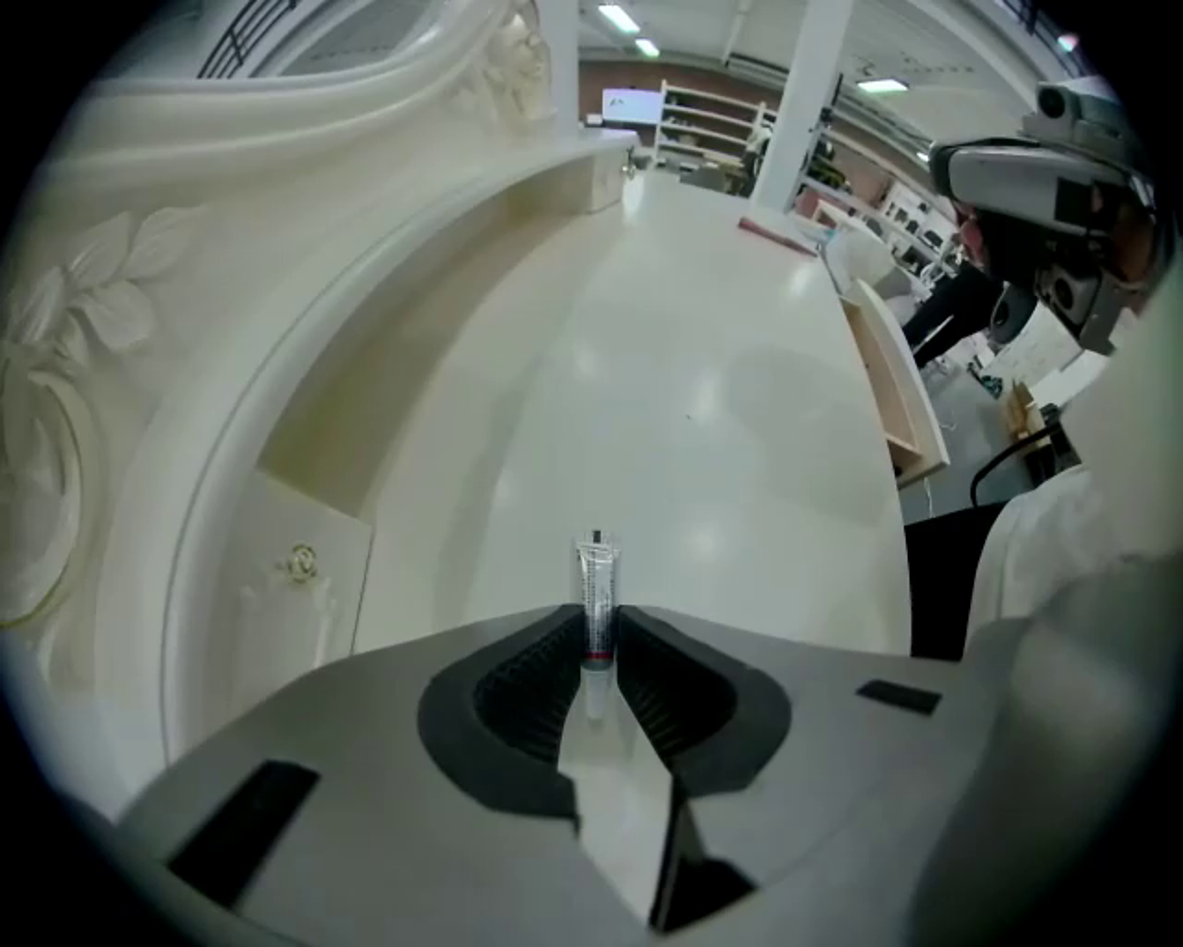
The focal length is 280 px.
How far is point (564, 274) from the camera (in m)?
0.21
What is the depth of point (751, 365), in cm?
17.2
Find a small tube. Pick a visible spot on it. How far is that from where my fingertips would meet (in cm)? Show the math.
Where the fingertips would meet: at (616, 594), depth ≈ 11.0 cm
Small tube: at (597, 557), depth ≈ 10.9 cm
Ahead = object depth - fingertip depth = 10.9 - 11.0 = -0.1 cm
Right of the fingertips ≈ -0.8 cm
Down from the fingertips ≈ -1.7 cm
Distance = sqrt(ahead^2 + right^2 + down^2) = sqrt((-0.1)^2 + (-0.8)^2 + (-1.7)^2) = 1.9 cm
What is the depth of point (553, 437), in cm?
14.6
